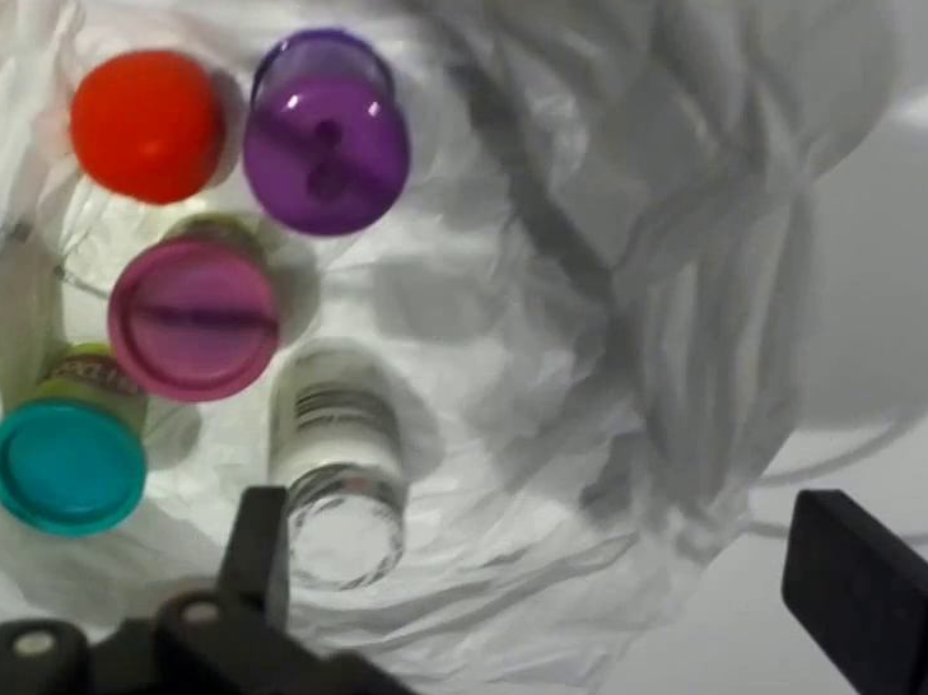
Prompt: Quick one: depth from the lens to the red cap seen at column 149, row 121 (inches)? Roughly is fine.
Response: approximately 10 inches

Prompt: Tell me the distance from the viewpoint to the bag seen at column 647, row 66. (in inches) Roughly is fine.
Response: approximately 10 inches

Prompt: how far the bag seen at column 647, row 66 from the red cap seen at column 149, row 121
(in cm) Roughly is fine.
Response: approximately 14 centimetres

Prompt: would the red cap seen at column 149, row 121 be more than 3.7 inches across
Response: no

